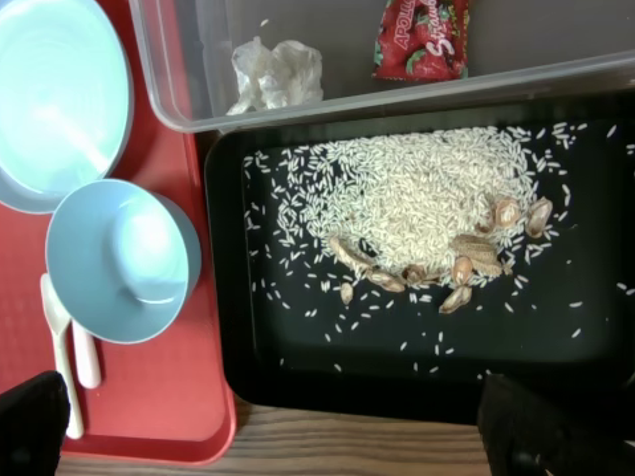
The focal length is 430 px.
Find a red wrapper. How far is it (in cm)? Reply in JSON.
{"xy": [420, 36], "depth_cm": 25.7}
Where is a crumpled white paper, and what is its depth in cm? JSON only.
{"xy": [276, 68], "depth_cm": 22.2}
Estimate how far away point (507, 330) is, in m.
0.276
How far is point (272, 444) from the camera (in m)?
0.344
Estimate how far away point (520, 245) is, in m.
0.266
